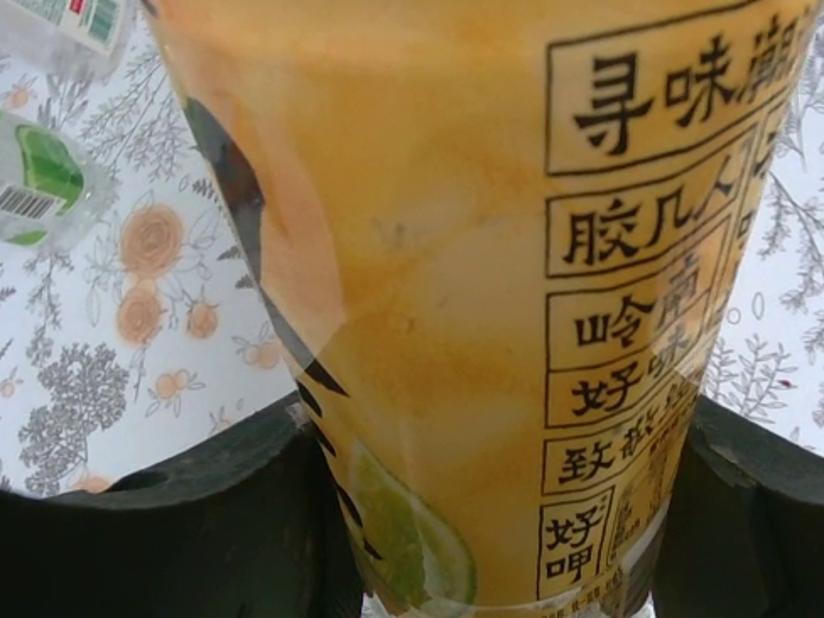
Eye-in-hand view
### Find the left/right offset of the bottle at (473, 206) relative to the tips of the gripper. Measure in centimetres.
0.2 to the left

